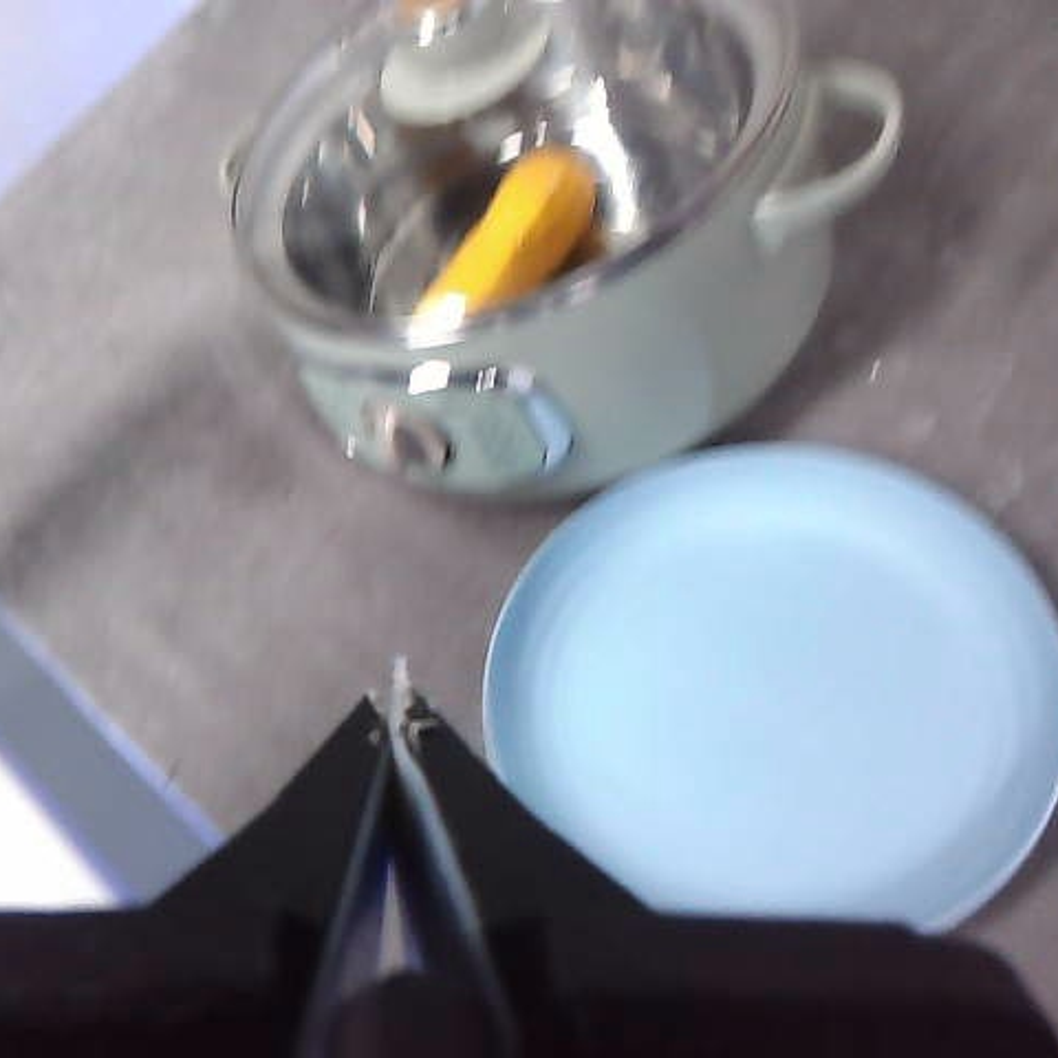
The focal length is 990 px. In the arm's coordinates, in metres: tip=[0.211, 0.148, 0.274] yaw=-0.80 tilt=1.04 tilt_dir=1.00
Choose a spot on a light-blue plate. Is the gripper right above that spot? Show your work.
Light-blue plate: pixel (781, 673)
Going straight down, the gripper lands at: (663, 1043)
Gap right in the image ≈ 0.063 m
Gap up in the image ≈ 0.121 m
Image right, in the arm's axes = (cos(yaw), sin(yaw)) = (cos(-0.80), sin(-0.80)) = (0.697, -0.717)
Image up, in the arm's axes = (-sin(yaw), cos(yaw)) = (0.717, 0.697)
Move = gap right * image right + gap up * image up = 0.063 * (0.697, -0.717) + 0.121 * (0.717, 0.697) = (0.131, 0.039) m
New position = tip + move = (0.211, 0.148) + (0.131, 0.039) = (0.342, 0.187) m
Distance to move = sqrt(0.131^2 + 0.039^2) = 0.137 m
Lined up (within 0.02 m)? 0.137 >= 0.02, so no
